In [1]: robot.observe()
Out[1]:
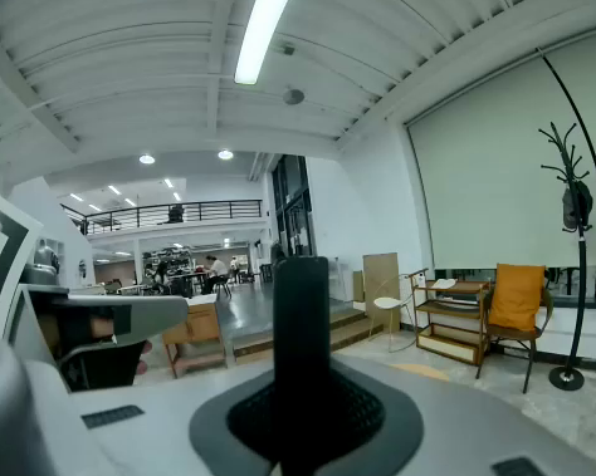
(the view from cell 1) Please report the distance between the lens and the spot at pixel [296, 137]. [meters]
2.74
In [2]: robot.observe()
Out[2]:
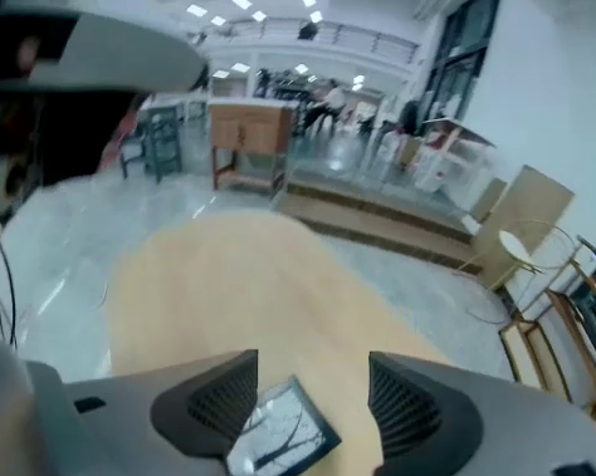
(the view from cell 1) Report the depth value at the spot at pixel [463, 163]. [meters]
1.50
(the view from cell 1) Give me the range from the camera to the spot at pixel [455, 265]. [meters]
1.63
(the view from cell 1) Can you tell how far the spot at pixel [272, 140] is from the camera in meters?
2.60
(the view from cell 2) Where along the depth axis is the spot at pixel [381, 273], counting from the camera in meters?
1.13
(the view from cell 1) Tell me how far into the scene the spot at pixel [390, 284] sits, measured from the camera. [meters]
2.22
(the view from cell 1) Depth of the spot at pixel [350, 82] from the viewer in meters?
1.81
